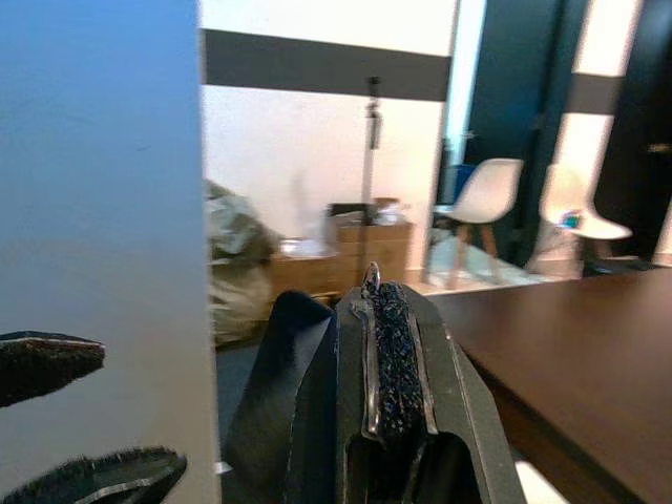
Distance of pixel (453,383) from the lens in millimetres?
71 millimeters.
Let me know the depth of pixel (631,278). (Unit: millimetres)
879 millimeters.
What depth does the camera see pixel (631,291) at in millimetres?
835 millimeters.
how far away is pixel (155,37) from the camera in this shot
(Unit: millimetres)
273 millimeters.
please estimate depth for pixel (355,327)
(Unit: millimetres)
81 millimeters.
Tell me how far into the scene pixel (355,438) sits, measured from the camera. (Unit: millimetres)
62 millimeters.
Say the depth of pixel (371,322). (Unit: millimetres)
81 millimeters.
